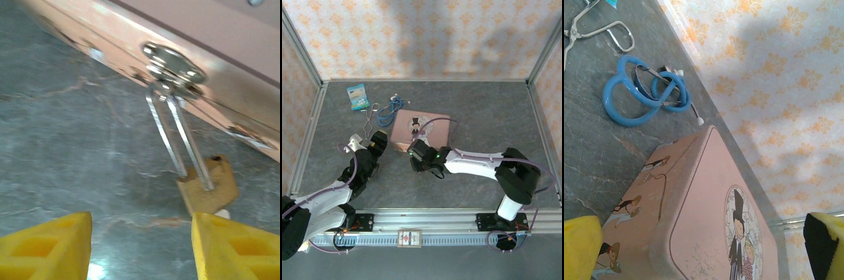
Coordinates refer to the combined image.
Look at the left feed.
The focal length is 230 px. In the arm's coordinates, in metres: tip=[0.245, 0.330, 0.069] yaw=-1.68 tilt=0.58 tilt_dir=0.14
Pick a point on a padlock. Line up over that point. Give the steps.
Padlock: pixel (206, 186)
Going straight down, the gripper lands at: (155, 201)
Offset right in the image ≈ 0.029 m
Offset up in the image ≈ 0.011 m
Image right, in the arm's axes = (cos(yaw), sin(yaw)) = (cos(-1.68), sin(-1.68)) = (-0.109, -0.994)
Image up, in the arm's axes = (-sin(yaw), cos(yaw)) = (0.994, -0.109)
Move = offset right · image right + offset up · image up = 0.029 · (-0.109, -0.994) + 0.011 · (0.994, -0.109) = (0.008, -0.030) m
Target = tip + move = (0.245, 0.330) + (0.008, -0.030) = (0.253, 0.300) m
Length of the move = √(0.008² + (-0.030)²) = 0.031 m
Lined up to begin with (within 0.02 m)? 0.031 ≥ 0.02, so no
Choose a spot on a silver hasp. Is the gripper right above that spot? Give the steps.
Silver hasp: pixel (173, 62)
Going straight down, the gripper lands at: (155, 201)
Offset right in the image ≈ 0.014 m
Offset up in the image ≈ 0.057 m
Image right, in the arm's axes = (cos(yaw), sin(yaw)) = (cos(-1.68), sin(-1.68)) = (-0.109, -0.994)
Image up, in the arm's axes = (-sin(yaw), cos(yaw)) = (0.994, -0.109)
Move = offset right · image right + offset up · image up = 0.014 · (-0.109, -0.994) + 0.057 · (0.994, -0.109) = (0.055, -0.020) m
Target = tip + move = (0.245, 0.330) + (0.055, -0.020) = (0.300, 0.310) m
Length of the move = √(0.055² + (-0.020)²) = 0.059 m
Lined up (within 0.02 m)? 0.059 ≥ 0.02, so no
